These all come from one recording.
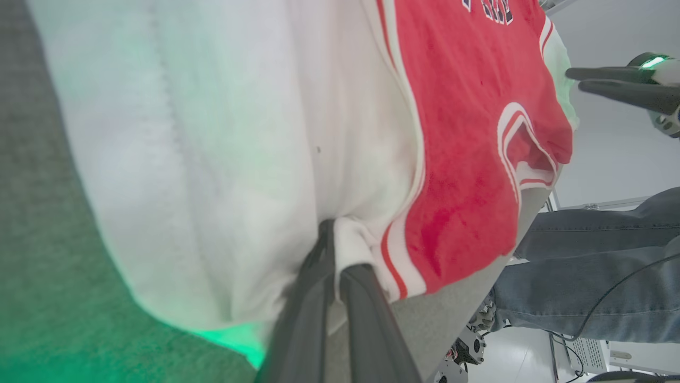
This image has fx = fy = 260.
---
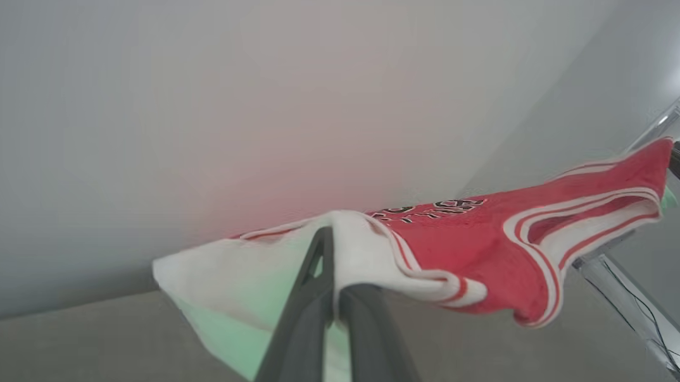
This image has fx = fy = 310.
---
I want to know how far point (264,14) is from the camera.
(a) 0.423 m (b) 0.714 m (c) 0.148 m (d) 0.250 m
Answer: d
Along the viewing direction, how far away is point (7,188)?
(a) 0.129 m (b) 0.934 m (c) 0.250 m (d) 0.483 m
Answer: c
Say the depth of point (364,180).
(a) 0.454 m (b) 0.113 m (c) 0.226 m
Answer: a
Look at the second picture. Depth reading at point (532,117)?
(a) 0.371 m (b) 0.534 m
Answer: b
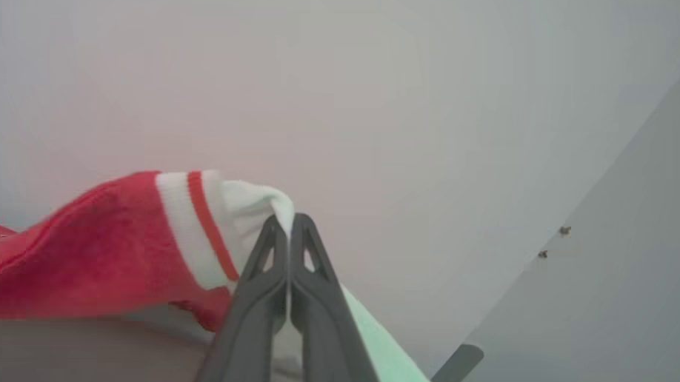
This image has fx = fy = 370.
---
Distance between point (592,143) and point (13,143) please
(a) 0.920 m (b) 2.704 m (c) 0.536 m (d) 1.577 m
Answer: c
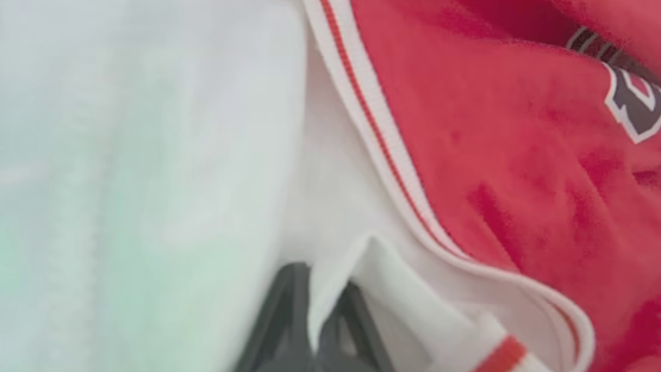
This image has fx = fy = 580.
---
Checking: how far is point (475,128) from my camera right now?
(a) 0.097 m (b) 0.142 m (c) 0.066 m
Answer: b
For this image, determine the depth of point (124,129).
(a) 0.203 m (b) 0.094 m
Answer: b
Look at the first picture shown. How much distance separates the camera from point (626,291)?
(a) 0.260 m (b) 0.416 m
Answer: b
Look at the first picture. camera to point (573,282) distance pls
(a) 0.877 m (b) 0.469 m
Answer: b
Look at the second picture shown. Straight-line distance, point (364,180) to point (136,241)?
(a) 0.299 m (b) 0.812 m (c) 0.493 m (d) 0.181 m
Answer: a
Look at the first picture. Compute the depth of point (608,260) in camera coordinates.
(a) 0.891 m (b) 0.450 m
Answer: b
